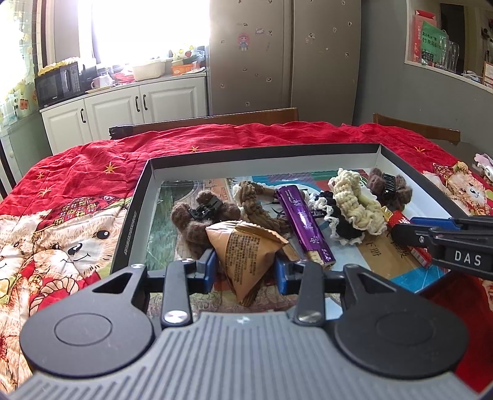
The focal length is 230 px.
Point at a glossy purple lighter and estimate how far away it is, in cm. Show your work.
Location: (305, 227)
Endpoints: (294, 232), (315, 221)
Apparent size = √((315 − 294)² + (232 − 221)²) = 24 px
Real size ≈ 1.9 cm
Distance = focal length × real size / apparent size = 230 × 1.9 / 24 = 18.2 cm
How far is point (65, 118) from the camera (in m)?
1.271
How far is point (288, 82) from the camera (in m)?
1.151
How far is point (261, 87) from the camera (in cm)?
114.9
